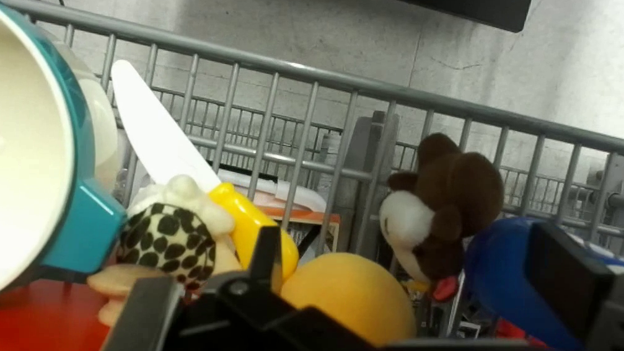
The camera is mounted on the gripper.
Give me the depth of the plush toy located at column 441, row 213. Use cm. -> Approx. 19.7 centimeters
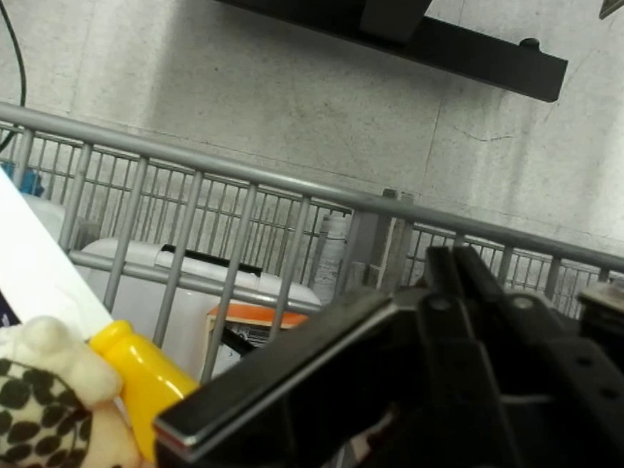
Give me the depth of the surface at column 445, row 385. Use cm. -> Approx. 8.9 centimeters
